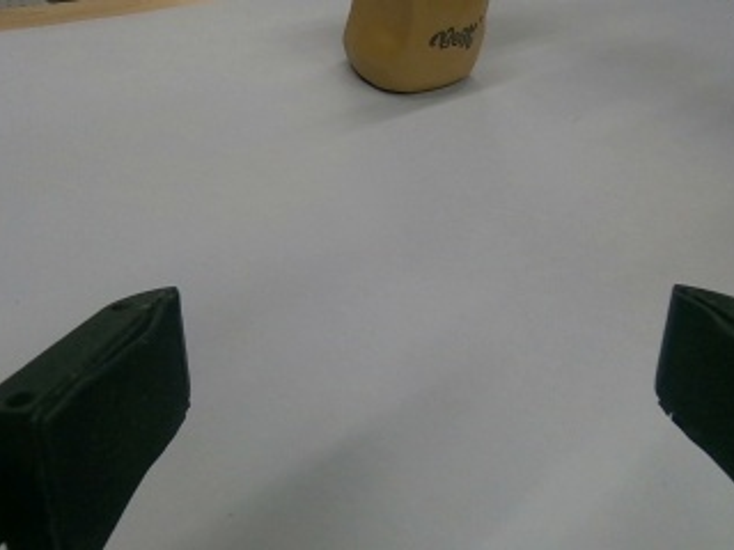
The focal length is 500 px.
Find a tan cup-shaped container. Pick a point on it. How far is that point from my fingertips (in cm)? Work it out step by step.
Where the fingertips would meet: pixel (412, 308), depth ≈ 11.4 cm
Tan cup-shaped container: pixel (411, 40), depth ≈ 27.0 cm
Ahead = object depth − fingertip depth = 27.0 − 11.4 = 15.6 cm
Right of the fingertips ≈ 1.3 cm
Down from the fingertips ≈ -13.6 cm
Distance = √(ahead² + right² + down²) = √(15.6² + 1.3² + (-13.6)²) = 20.7 cm
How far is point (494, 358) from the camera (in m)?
0.174
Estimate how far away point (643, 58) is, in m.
0.374
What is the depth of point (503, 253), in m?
0.211
